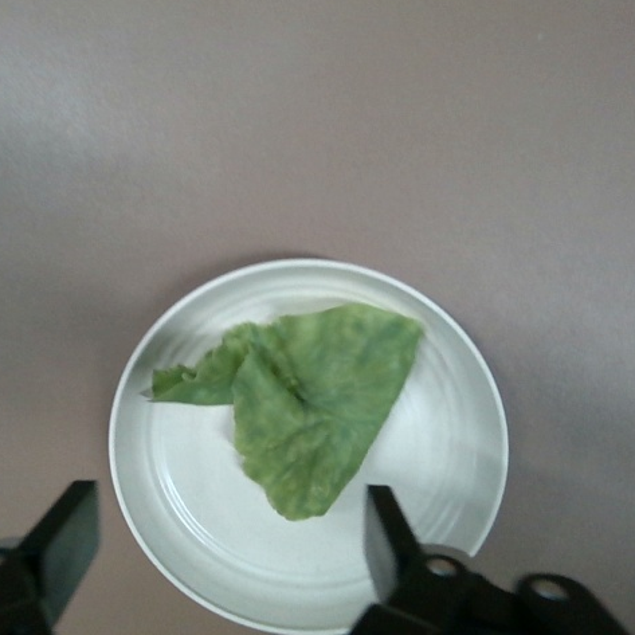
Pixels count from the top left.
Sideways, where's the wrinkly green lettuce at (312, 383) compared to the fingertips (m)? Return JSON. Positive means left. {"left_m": -0.033}
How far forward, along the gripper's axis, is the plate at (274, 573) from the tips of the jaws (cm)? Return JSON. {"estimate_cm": 11.2}
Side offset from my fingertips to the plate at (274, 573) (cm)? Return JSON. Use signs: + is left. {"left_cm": -1.6}
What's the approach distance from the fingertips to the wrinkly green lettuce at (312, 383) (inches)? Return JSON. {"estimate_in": 3.7}
